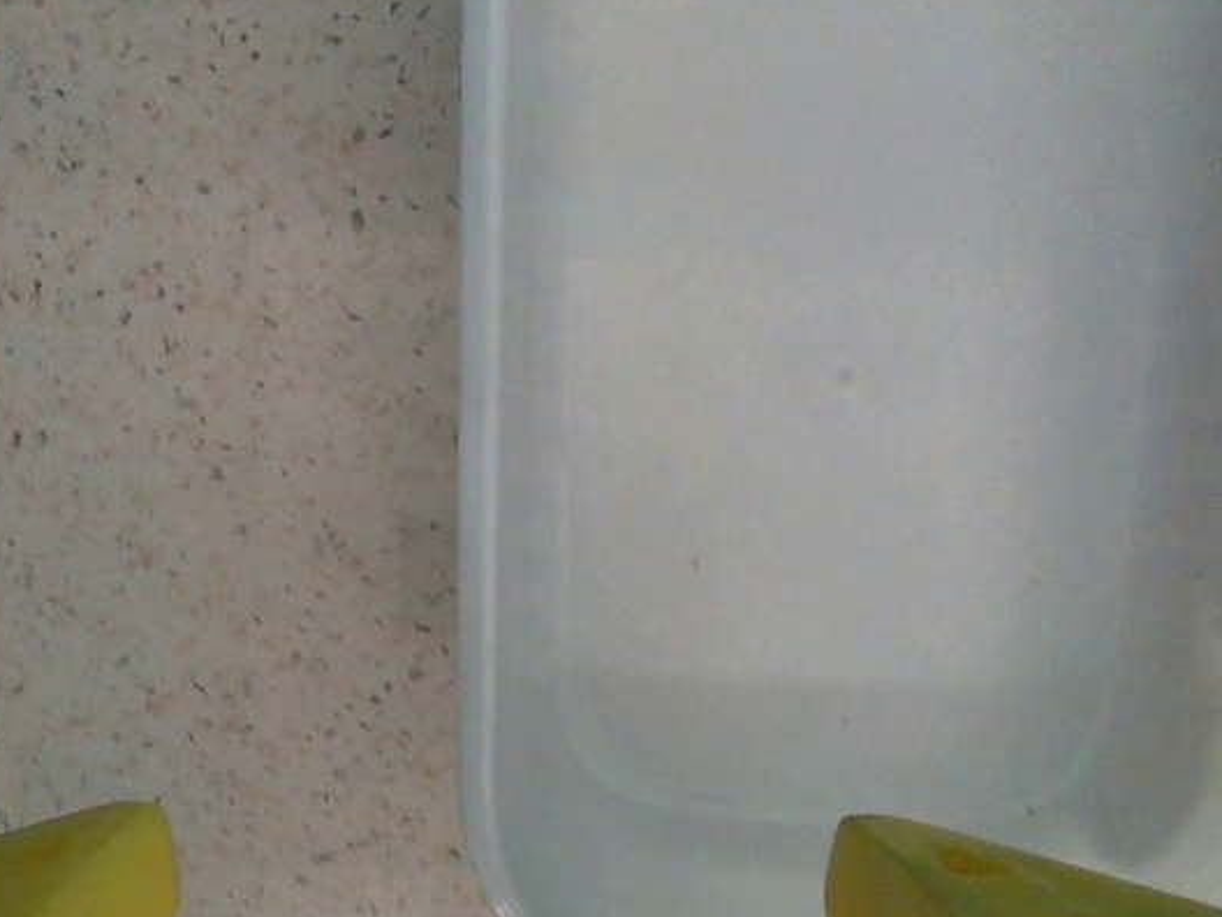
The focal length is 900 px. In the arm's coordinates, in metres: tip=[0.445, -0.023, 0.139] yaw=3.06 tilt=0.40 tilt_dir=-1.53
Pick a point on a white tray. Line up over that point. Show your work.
White tray: at (811, 434)
Where the gripper would land: (526, 636)
Offset right in the image ≈ 0.064 m
Offset up in the image ≈ 0.047 m
Image right, in the arm's axes = (cos(yaw), sin(yaw)) = (cos(3.06), sin(3.06)) = (-0.997, 0.082)
Image up, in the arm's axes = (-sin(yaw), cos(yaw)) = (-0.082, -0.997)
Move = offset right × image right + offset up × image up = 0.064 × (-0.997, 0.082) + 0.047 × (-0.082, -0.997) = (-0.068, -0.042) m
Target = tip + move = (0.445, -0.023) + (-0.068, -0.042) = (0.377, -0.065) m
Length of the move = √((-0.068)² + (-0.042)²) = 0.080 m
Already lined up (within 0.02 m)? 0.080 ≥ 0.02, so no
